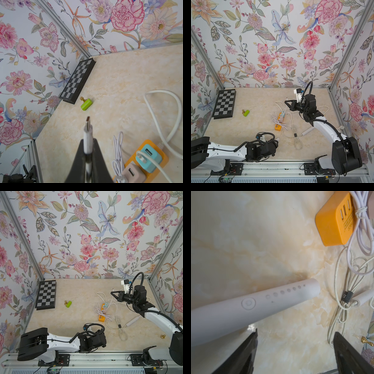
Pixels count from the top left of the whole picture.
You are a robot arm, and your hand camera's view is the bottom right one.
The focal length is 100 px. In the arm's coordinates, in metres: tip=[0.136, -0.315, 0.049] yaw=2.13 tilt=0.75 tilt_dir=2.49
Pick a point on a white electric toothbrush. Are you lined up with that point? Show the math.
White electric toothbrush: pixel (230, 311)
Where the gripper would land if lowered straight down: (275, 319)
Offset right in the image ≈ -0.045 m
Offset up in the image ≈ 0.033 m
Image right, in the arm's axes = (cos(yaw), sin(yaw)) = (cos(2.13), sin(2.13)) = (-0.531, 0.848)
Image up, in the arm's axes = (-sin(yaw), cos(yaw)) = (-0.848, -0.531)
Move = offset right × image right + offset up × image up = -0.045 × (-0.531, 0.848) + 0.033 × (-0.848, -0.531) = (-0.004, -0.056) m
New position = tip + move = (0.136, -0.315) + (-0.004, -0.056) = (0.132, -0.371) m
Distance to move = √((-0.004)² + (-0.056)²) = 0.056 m
Lined up (within 0.02 m)? 0.056 ≥ 0.02, so no
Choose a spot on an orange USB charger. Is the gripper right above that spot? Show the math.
Orange USB charger: pixel (333, 222)
Where the gripper would land if lowered straight down: (275, 319)
Offset right in the image ≈ 0.071 m
Offset up in the image ≈ 0.106 m
Image right, in the arm's axes = (cos(yaw), sin(yaw)) = (cos(2.13), sin(2.13)) = (-0.531, 0.848)
Image up, in the arm's axes = (-sin(yaw), cos(yaw)) = (-0.848, -0.531)
Move = offset right × image right + offset up × image up = 0.071 × (-0.531, 0.848) + 0.106 × (-0.848, -0.531) = (-0.128, 0.004) m
New position = tip + move = (0.136, -0.315) + (-0.128, 0.004) = (0.008, -0.311) m
Distance to move = √((-0.128)² + 0.004²) = 0.128 m
Lined up (within 0.02 m)? 0.128 ≥ 0.02, so no
